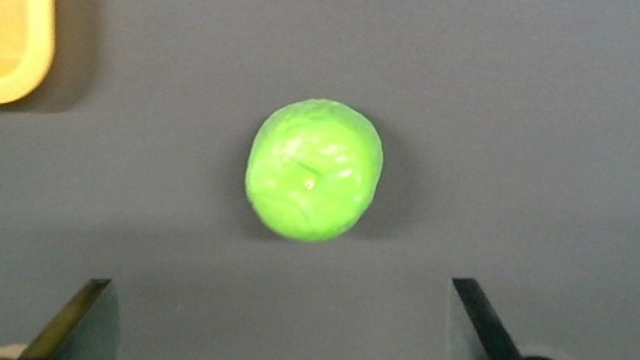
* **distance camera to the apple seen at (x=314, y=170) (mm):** 280
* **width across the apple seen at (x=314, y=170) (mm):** 68
